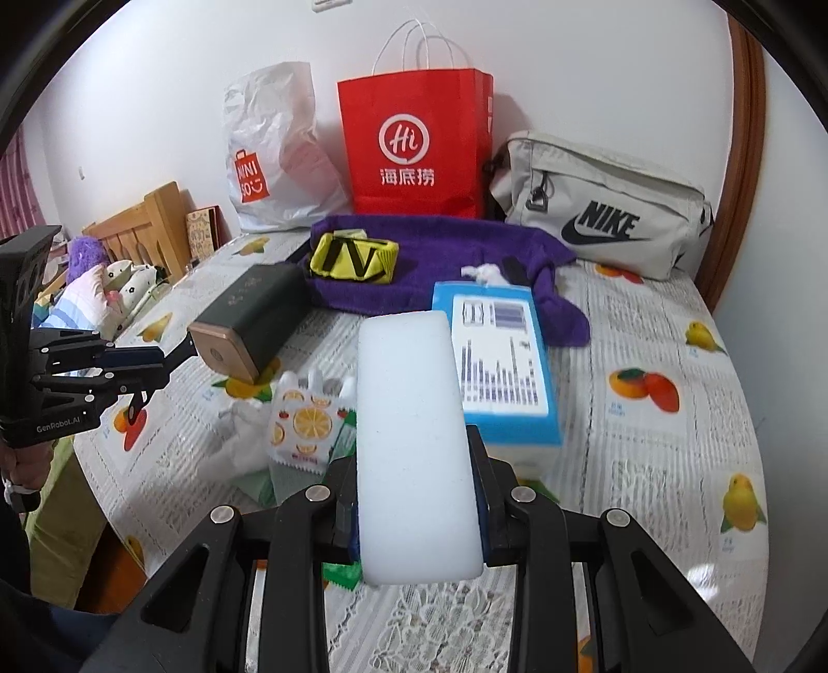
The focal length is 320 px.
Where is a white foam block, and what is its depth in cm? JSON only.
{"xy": [415, 482], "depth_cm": 8.0}
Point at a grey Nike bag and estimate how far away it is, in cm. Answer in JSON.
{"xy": [622, 211], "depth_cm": 35.6}
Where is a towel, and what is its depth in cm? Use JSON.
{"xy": [435, 244], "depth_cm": 45.7}
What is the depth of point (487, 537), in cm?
6.9
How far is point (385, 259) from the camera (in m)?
0.376
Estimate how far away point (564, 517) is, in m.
0.066
